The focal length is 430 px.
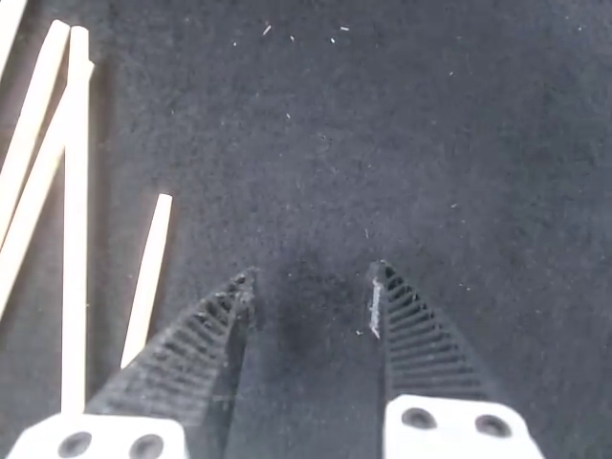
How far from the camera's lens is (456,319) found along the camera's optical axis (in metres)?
0.15

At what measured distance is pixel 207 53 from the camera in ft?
0.46

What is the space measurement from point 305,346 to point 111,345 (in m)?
0.06

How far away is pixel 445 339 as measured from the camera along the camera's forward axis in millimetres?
100

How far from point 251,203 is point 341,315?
0.05 m

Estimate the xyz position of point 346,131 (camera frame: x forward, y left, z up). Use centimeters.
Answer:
(14.5, -1.0, 3.3)

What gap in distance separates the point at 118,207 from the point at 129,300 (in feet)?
0.10

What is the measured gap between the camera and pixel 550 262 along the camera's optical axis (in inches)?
5.94

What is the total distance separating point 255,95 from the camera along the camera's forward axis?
143 millimetres

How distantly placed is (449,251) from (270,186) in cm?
6.5

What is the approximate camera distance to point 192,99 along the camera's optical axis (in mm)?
140

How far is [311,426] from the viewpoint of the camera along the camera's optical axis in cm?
13.9

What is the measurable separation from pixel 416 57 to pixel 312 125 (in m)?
0.04

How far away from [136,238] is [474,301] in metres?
0.11

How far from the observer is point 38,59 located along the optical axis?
0.14m

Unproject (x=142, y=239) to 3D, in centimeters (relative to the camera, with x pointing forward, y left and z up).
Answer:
(13.7, 5.5, -0.3)

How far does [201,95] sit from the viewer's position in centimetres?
14.1

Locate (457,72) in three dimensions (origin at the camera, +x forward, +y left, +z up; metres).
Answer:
(0.151, -0.049, 0.055)
